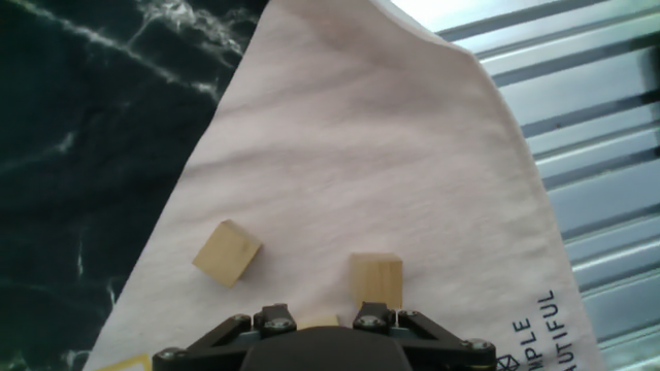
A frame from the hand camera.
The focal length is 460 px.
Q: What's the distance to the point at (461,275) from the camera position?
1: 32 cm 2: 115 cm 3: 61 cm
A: 1
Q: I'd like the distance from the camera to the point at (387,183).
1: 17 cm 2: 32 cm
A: 2
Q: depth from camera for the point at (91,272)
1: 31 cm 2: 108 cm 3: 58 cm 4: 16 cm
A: 1
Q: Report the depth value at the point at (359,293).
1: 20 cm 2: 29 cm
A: 2
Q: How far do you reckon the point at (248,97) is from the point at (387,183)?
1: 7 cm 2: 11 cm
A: 2
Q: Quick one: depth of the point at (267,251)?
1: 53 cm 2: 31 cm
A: 2
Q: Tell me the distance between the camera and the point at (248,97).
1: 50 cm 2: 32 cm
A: 2
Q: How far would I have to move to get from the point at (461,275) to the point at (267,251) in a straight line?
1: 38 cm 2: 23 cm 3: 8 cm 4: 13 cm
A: 4
